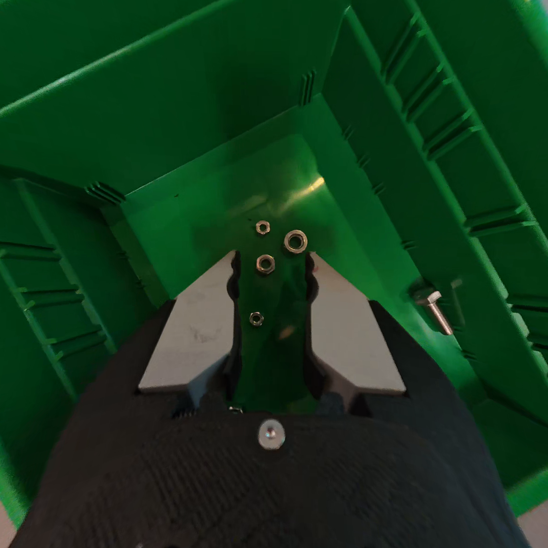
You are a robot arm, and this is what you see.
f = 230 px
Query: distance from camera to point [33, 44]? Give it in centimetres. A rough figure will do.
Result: 8 centimetres
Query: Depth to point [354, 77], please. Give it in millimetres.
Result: 137 millimetres
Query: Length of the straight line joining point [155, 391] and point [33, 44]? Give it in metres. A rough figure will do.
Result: 0.12 metres
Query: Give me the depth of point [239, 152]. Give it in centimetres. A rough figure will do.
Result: 17 centimetres
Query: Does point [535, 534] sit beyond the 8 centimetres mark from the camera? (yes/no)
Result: Yes
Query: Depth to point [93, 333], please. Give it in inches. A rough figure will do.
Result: 4 inches
